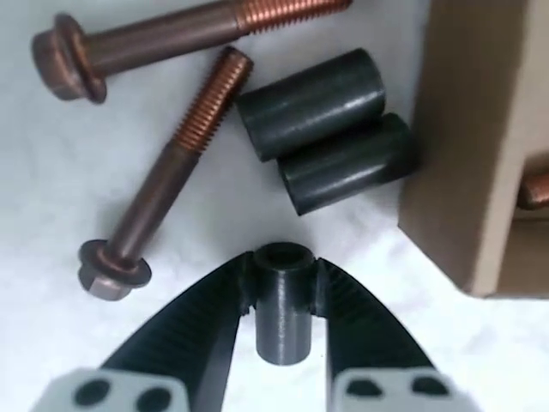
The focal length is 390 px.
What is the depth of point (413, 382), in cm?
7.6
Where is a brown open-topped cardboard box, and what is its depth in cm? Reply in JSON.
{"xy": [481, 119], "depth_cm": 8.6}
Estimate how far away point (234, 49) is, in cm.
9.8
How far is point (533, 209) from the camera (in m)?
0.123
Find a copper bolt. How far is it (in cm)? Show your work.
Position in the image: (113, 269)
Opposite edges: (93, 293), (233, 101)
Size in the image = √((233 − 93)² + (293 − 101)²) = 238 px
Real size ≈ 6.4 cm
Distance from the camera = focal length × real size ÷ size in the image = 390 × 6.4 ÷ 238 = 10.5 cm
